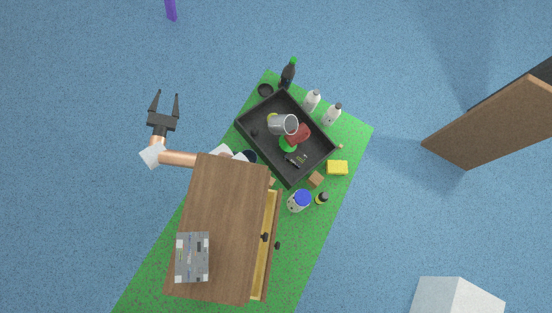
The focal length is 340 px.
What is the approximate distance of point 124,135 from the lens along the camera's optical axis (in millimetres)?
2304

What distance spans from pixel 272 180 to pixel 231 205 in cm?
59.3

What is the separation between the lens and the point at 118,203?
215.4 cm

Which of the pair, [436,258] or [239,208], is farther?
[436,258]

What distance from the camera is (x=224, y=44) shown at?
268.7cm

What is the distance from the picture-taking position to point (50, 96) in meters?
2.30

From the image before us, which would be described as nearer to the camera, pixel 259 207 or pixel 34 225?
pixel 259 207

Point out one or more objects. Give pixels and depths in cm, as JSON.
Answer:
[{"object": "sponge", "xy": [336, 167], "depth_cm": 159.0}, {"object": "bottle", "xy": [288, 74], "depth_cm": 157.4}, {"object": "cube", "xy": [314, 179], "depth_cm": 152.7}]

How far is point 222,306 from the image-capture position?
1340 mm

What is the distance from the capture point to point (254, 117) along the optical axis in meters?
1.63

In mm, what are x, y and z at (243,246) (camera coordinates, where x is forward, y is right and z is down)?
(831, -81, 221)

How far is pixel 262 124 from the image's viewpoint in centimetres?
162.6

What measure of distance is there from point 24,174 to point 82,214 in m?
0.45

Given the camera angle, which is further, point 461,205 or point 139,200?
point 461,205

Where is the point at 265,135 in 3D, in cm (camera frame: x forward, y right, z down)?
(161.1, -4.8, -10.1)

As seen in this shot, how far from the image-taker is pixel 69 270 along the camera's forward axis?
1.99m

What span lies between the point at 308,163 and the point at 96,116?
1.59m

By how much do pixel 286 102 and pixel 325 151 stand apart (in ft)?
1.04
